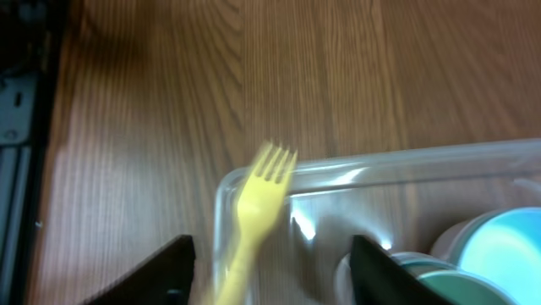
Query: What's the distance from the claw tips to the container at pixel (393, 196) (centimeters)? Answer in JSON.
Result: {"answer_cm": 20.5}
